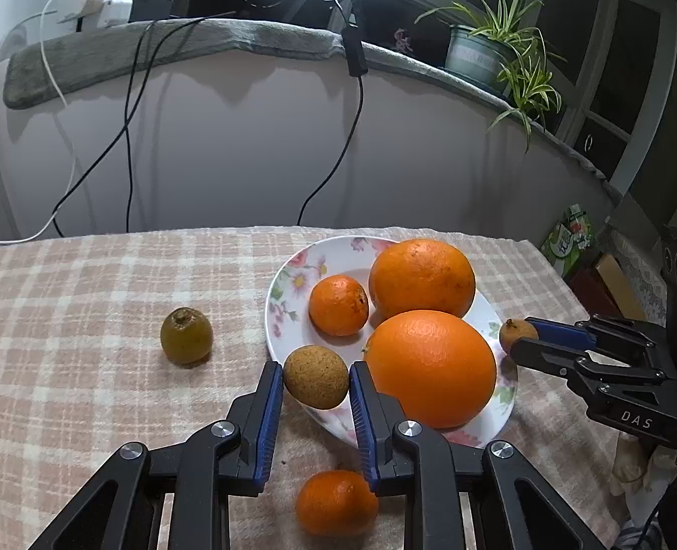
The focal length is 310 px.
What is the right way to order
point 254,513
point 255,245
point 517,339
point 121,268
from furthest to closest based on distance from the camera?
point 255,245 > point 121,268 > point 517,339 > point 254,513

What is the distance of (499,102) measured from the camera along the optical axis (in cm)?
40.5

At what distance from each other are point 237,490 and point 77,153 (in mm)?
424

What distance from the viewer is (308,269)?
0.690 ft

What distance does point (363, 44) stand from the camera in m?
0.30

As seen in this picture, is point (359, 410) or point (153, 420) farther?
point (153, 420)

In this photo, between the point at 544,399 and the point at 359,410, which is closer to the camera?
the point at 359,410

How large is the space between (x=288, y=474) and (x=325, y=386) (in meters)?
0.07

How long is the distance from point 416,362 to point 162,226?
40.0 cm

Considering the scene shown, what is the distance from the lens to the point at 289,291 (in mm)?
191

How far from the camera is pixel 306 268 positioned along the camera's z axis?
210 mm

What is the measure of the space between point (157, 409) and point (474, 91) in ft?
1.76

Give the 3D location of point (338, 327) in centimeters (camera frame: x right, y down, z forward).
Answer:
(0.0, 3.2, 18.5)

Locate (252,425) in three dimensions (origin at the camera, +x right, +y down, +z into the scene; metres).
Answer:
(-0.024, 0.043, 0.078)

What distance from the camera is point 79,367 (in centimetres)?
13.1

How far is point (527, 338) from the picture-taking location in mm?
163

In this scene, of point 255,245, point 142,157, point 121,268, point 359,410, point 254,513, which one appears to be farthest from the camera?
point 142,157

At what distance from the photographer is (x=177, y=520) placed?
0.130ft

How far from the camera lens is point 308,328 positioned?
18.8 cm

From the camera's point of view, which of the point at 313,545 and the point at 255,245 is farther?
the point at 255,245

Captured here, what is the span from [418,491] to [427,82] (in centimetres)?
45.4

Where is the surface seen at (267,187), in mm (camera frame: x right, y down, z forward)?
(-98, -124, 409)

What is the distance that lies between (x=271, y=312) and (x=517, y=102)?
42.2 centimetres
